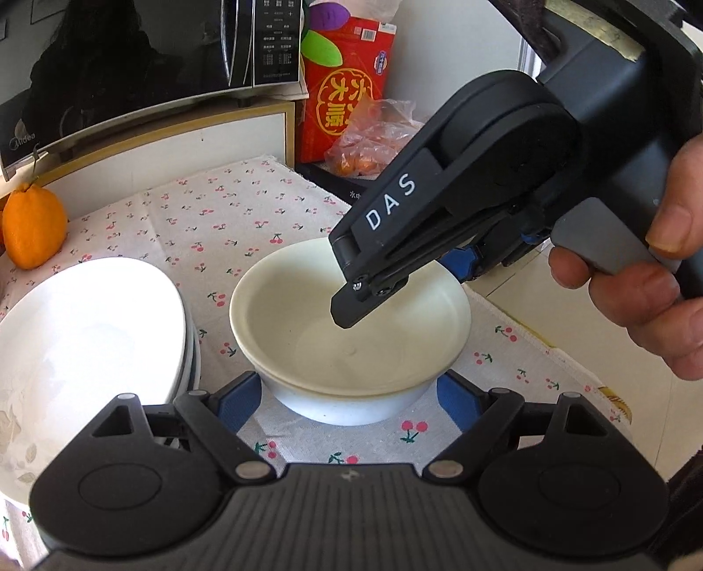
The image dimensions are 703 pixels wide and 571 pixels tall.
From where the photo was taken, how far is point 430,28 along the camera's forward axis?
1.846ft

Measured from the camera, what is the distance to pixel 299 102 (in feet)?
1.987

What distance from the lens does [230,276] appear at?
0.257 m

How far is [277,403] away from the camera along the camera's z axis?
17.6cm

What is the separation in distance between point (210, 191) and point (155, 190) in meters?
0.091

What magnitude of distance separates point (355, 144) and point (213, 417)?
0.647 m

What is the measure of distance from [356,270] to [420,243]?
2.1 cm

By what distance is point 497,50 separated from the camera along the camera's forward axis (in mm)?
495

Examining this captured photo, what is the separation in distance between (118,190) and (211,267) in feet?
0.914

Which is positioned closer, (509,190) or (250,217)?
(509,190)

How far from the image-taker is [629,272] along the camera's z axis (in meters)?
0.081

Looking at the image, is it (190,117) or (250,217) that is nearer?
(250,217)

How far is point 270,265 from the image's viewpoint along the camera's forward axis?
6.85 inches

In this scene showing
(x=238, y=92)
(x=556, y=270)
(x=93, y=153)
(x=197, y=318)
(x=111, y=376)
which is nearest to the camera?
(x=556, y=270)

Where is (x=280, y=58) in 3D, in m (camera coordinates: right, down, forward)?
(-0.100, -0.347, 0.375)

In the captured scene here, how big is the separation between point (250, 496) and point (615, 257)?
4.99 inches

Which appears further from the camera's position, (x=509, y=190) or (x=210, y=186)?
(x=210, y=186)

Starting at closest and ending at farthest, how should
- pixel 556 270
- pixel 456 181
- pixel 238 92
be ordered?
pixel 456 181 < pixel 556 270 < pixel 238 92

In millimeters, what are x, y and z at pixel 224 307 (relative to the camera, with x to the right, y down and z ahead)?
(-92, 7, 231)

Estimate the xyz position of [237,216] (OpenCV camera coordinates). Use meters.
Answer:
(-0.121, -0.088, 0.334)

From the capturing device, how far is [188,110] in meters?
0.424

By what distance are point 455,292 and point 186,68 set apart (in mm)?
429

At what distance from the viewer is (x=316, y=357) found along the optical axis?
0.168 metres
